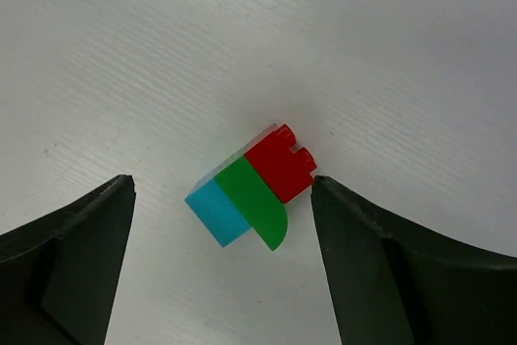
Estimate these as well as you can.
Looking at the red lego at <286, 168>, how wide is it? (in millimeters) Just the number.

32

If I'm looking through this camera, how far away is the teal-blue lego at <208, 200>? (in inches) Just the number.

7.5

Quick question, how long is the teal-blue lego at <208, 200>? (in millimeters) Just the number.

31

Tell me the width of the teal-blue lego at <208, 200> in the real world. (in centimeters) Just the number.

1.8

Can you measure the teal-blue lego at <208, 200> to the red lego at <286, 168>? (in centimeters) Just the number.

4.2

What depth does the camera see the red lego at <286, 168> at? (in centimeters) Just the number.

18.7

